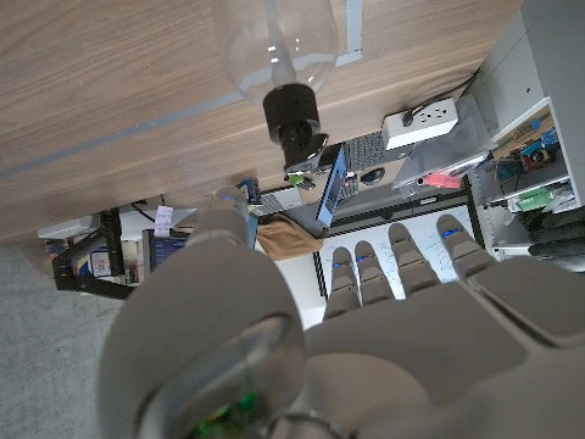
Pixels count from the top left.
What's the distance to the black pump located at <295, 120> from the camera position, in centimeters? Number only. 15.1
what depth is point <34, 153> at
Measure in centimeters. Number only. 46.1
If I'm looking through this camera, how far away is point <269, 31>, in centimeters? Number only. 14.8
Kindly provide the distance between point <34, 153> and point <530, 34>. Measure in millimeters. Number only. 1767
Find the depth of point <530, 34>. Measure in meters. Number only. 1.163
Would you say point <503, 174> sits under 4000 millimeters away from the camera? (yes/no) yes
